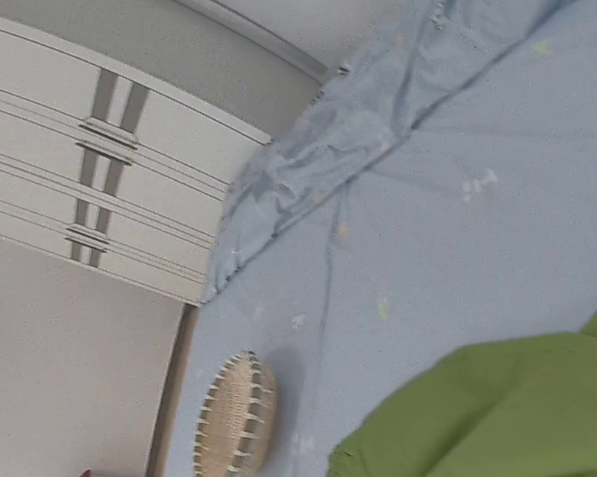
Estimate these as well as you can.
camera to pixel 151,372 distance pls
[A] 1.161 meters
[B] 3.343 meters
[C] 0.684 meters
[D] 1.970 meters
B
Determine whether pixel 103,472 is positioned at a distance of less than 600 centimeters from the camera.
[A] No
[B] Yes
B
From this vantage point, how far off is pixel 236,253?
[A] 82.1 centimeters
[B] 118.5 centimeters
B
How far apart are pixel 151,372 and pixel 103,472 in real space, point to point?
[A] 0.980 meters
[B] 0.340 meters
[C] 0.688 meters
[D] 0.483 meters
A
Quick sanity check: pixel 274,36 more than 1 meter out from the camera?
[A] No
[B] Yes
B
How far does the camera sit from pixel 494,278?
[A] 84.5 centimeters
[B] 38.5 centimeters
B
